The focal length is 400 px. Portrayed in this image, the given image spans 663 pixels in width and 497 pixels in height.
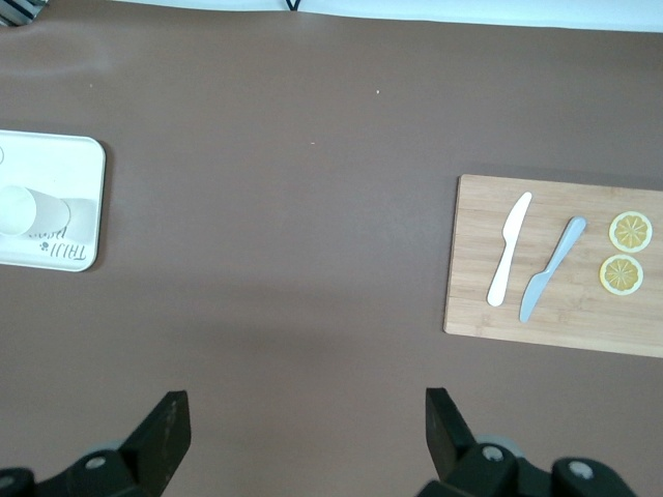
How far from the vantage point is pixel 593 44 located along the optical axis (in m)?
0.592

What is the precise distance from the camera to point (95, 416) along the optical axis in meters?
0.657

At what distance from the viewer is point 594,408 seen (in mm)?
590

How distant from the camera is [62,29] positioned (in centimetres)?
66.4

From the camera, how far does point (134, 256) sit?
0.652m

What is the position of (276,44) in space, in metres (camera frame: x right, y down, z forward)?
(-0.092, -0.328, 0.633)

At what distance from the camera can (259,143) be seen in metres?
0.634

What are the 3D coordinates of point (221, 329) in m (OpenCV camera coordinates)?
(-0.180, 0.127, 0.639)

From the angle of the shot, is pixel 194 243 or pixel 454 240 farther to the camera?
pixel 194 243

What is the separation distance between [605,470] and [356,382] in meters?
0.549

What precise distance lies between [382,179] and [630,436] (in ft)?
1.731

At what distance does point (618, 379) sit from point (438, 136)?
1.477ft

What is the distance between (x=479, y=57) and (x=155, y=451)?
2.170 feet

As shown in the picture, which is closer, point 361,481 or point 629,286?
point 629,286

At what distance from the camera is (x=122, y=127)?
0.654 meters

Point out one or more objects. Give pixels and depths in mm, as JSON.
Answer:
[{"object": "tray", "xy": [63, 166], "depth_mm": 658}, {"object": "cutting board", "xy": [558, 312], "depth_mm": 581}]

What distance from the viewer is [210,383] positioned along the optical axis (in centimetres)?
64.1
